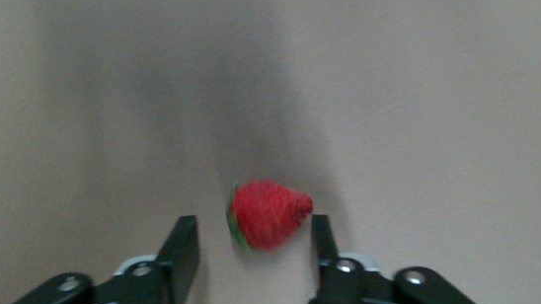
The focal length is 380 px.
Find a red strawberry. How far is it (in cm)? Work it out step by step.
Position in the image: (268, 210)
Opposite edges: (228, 204), (298, 227)
Size in the image = sqrt((298 - 228)**2 + (227 - 204)**2) = 74 px
Actual size ~ 3.5 cm
Depth = focal length * actual size / size in the image = 380 * 3.5 / 74 = 18.0 cm
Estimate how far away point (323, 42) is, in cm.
20.5
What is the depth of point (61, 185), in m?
0.186
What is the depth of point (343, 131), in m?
0.192
